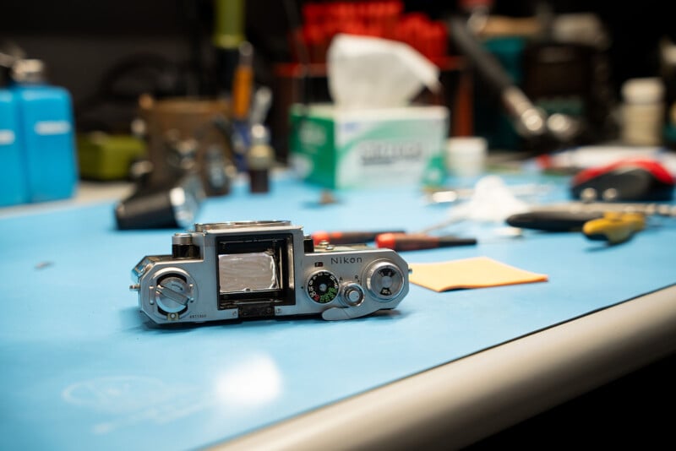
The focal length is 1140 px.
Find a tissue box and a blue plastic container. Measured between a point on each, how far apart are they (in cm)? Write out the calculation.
Tissue box: at (367, 144), depth ≈ 99.7 cm
Blue plastic container: at (46, 134), depth ≈ 90.2 cm
Offset in the image plane ≈ 25.8 cm
Depth offset = 99.7 - 90.2 = 9.5 cm
Total distance = sqrt(offset in the image plane^2 + depth offset^2) = sqrt(25.8^2 + 9.5^2) = 27.5 cm
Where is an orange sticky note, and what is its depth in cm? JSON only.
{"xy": [469, 274], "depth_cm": 68.8}
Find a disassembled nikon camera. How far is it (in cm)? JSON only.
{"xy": [264, 276], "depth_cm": 60.9}
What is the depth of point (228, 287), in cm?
60.4
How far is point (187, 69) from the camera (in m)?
1.155
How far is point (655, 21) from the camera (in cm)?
141.3
